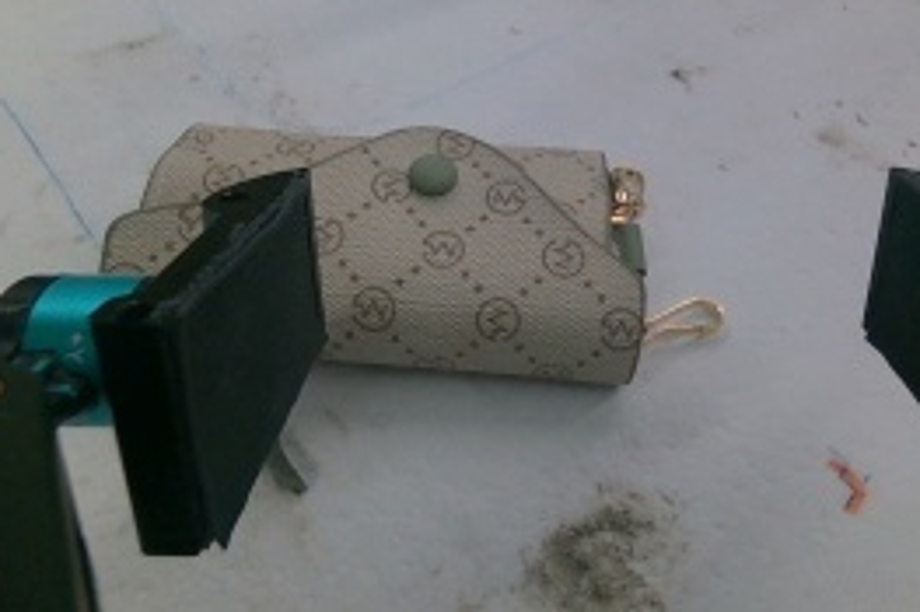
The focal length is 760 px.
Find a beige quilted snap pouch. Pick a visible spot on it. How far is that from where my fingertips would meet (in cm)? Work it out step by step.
Where the fingertips would meet: at (593, 256), depth ≈ 11.4 cm
Beige quilted snap pouch: at (480, 236), depth ≈ 15.7 cm
Forward = object depth − fingertip depth = 15.7 − 11.4 = 4.3 cm
Right of the fingertips ≈ -1.9 cm
Down from the fingertips ≈ -0.1 cm
Straight-line distance = √(forward² + right² + down²) = √(4.3² + (-1.9)² + (-0.1)²) = 4.7 cm
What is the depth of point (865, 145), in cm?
23.1
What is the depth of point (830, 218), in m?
0.208
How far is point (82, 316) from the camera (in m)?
0.075
